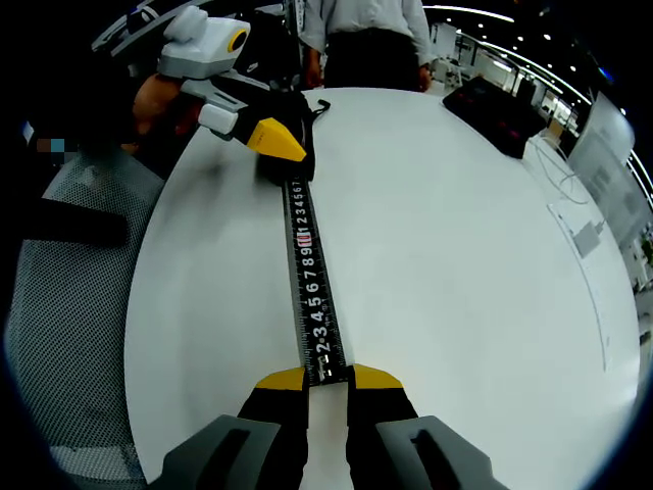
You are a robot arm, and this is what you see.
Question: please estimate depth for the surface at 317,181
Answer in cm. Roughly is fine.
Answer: ~22 centimeters

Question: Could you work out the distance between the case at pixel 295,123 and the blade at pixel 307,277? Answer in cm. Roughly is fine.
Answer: ~16 centimeters

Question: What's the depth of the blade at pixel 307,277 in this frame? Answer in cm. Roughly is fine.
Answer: ~13 centimeters

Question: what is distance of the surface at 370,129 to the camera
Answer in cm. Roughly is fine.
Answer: ~28 centimeters

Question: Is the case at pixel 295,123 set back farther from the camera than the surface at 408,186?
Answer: Nope

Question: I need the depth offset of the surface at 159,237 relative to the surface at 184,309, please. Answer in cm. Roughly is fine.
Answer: ~4 centimeters

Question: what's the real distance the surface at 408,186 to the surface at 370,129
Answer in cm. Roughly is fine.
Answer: ~14 centimeters

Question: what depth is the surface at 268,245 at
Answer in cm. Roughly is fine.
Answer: ~18 centimeters

